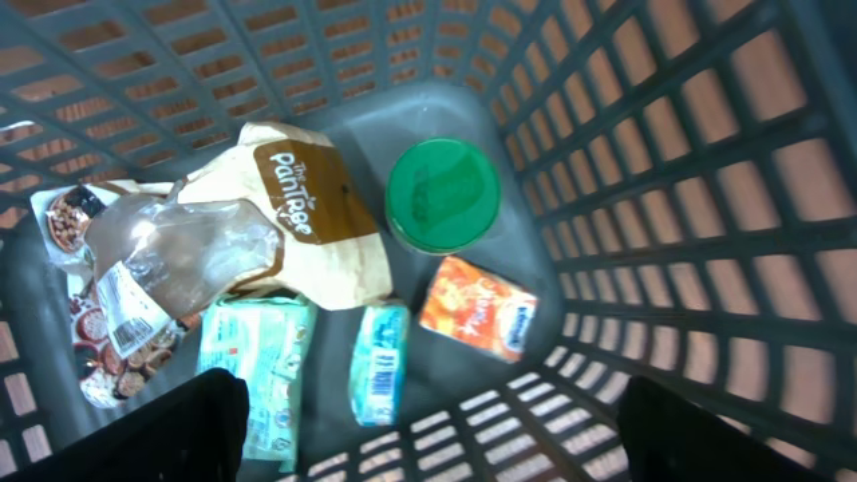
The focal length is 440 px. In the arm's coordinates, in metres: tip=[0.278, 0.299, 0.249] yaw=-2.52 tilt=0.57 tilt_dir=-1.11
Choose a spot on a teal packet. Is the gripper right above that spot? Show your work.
Teal packet: at (379, 359)
Where the gripper would land: (398, 325)
Gap right in the image ≈ -0.012 m
Gap up in the image ≈ -0.021 m
Image right, in the arm's axes = (cos(yaw), sin(yaw)) = (cos(-2.52), sin(-2.52)) = (-0.813, -0.582)
Image up, in the arm's axes = (-sin(yaw), cos(yaw)) = (0.582, -0.813)
Move = gap right × image right + gap up × image up = -0.012 × (-0.813, -0.582) + (-0.021) × (0.582, -0.813) = (-0.002, 0.024) m
Goal = tip + move = (0.278, 0.299) + (-0.002, 0.024) = (0.276, 0.323) m
Length of the move = √((-0.002)² + 0.024²) = 0.024 m
Lined up (within 0.02 m)? 0.024 ≥ 0.02, so no
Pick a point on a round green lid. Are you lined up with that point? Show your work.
Round green lid: at (445, 182)
Where the gripper would land: (398, 325)
Gap right in the image ≈ 0.024 m
Gap up in the image ≈ 0.082 m
Image right, in the arm's axes = (cos(yaw), sin(yaw)) = (cos(-2.52), sin(-2.52)) = (-0.813, -0.582)
Image up, in the arm's axes = (-sin(yaw), cos(yaw)) = (0.582, -0.813)
Move = gap right × image right + gap up × image up = 0.024 × (-0.813, -0.582) + 0.082 × (0.582, -0.813) = (0.028, -0.081) m
Goal = tip + move = (0.278, 0.299) + (0.028, -0.081) = (0.306, 0.218) m
Length of the move = √(0.028² + (-0.081)²) = 0.086 m
Lined up (within 0.02 m)? 0.086 ≥ 0.02, so no
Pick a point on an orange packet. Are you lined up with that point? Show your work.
Orange packet: at (477, 309)
Where the gripper would land: (398, 325)
Gap right in the image ≈ 0.054 m
Gap up in the image ≈ 0.008 m
Image right, in the arm's axes = (cos(yaw), sin(yaw)) = (cos(-2.52), sin(-2.52)) = (-0.813, -0.582)
Image up, in the arm's axes = (-sin(yaw), cos(yaw)) = (0.582, -0.813)
Move = gap right × image right + gap up × image up = 0.054 × (-0.813, -0.582) + 0.008 × (0.582, -0.813) = (-0.039, -0.038) m
Goal = tip + move = (0.278, 0.299) + (-0.039, -0.038) = (0.239, 0.261) m
Length of the move = √((-0.039)² + (-0.038)²) = 0.054 m
Lined up (within 0.02 m)? 0.054 ≥ 0.02, so no
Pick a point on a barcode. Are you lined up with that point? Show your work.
Barcode: at (131, 332)
Where the gripper would land: (398, 325)
Gap right in the image ≈ -0.158 m
Gap up in the image ≈ -0.006 m
Image right, in the arm's axes = (cos(yaw), sin(yaw)) = (cos(-2.52), sin(-2.52)) = (-0.813, -0.582)
Image up, in the arm's axes = (-sin(yaw), cos(yaw)) = (0.582, -0.813)
Move = gap right × image right + gap up × image up = -0.158 × (-0.813, -0.582) + (-0.006) × (0.582, -0.813) = (0.125, 0.097) m
Goal = tip + move = (0.278, 0.299) + (0.125, 0.097) = (0.403, 0.396) m
Length of the move = √(0.125² + 0.097²) = 0.158 m
Lined up (within 0.02 m)? 0.158 ≥ 0.02, so no
